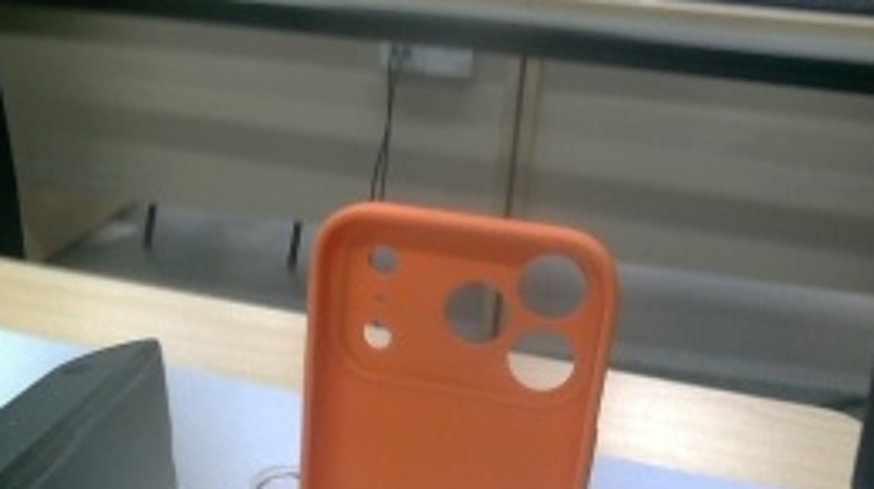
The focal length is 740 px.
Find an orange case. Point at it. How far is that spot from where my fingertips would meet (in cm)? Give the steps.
Where the fingertips would meet: pixel (505, 362), depth ≈ 11.2 cm
Orange case: pixel (447, 460), depth ≈ 19.5 cm
Ahead = object depth − fingertip depth = 19.5 − 11.2 = 8.3 cm
Right of the fingertips ≈ -0.9 cm
Down from the fingertips ≈ 3.1 cm
Straight-line distance = √(ahead² + right² + down²) = √(8.3² + (-0.9)² + 3.1²) = 8.9 cm
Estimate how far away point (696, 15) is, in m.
1.212
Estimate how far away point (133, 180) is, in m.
1.586
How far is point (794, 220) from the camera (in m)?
1.381
